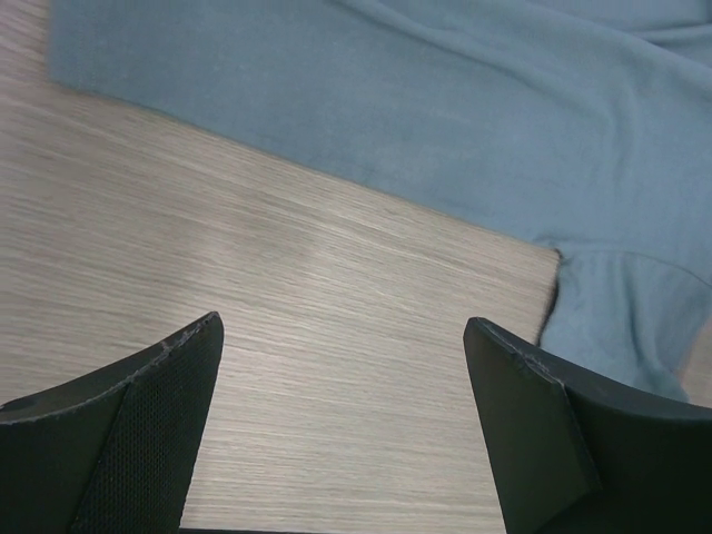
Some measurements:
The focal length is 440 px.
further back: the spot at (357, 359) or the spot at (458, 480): spot at (458, 480)
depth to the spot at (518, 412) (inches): 4
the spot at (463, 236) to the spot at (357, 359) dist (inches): 5
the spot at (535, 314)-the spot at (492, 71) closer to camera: spot at (492, 71)
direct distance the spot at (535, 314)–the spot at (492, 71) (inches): 8
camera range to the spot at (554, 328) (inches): 15
